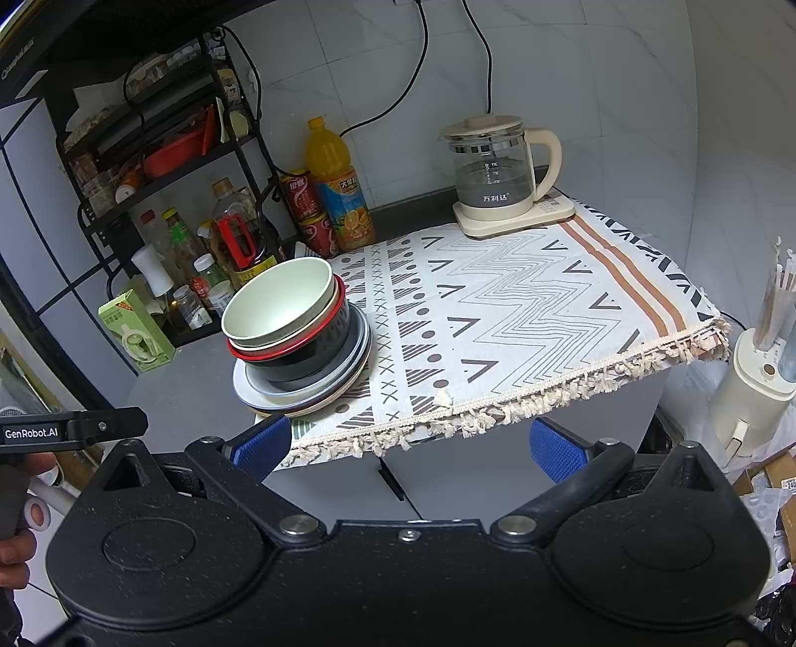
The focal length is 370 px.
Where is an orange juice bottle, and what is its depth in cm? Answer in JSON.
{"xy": [327, 156], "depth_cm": 61.9}
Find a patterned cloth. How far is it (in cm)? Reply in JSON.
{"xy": [504, 329], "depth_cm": 47.1}
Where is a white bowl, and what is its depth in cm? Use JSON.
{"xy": [291, 293], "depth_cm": 48.5}
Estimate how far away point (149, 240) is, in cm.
64.8
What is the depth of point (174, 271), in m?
0.647
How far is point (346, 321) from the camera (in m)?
0.446
